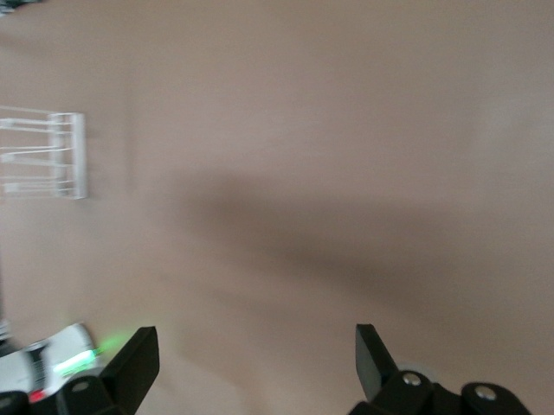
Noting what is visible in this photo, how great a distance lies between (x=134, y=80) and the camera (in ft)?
2.443

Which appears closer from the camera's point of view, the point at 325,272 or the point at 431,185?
the point at 431,185

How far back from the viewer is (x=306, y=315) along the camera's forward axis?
564mm

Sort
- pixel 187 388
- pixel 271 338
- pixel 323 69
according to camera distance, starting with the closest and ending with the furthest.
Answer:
pixel 323 69, pixel 271 338, pixel 187 388

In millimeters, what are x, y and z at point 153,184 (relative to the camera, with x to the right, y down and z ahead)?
(-282, -55, 751)

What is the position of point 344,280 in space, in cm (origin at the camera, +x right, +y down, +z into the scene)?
(10.0, 11.1, 51.8)

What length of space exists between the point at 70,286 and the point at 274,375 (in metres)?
0.783

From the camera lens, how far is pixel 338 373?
0.542 meters

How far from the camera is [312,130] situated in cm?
51.9

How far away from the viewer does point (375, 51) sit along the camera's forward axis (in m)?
0.453

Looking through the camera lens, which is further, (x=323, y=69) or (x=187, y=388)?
(x=187, y=388)

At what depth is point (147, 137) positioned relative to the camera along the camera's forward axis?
743 mm

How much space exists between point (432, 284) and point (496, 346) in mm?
101

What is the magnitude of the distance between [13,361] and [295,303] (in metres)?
0.829

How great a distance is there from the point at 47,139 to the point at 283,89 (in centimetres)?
85.5

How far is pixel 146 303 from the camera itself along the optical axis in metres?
0.822

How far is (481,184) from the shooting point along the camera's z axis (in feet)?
1.321
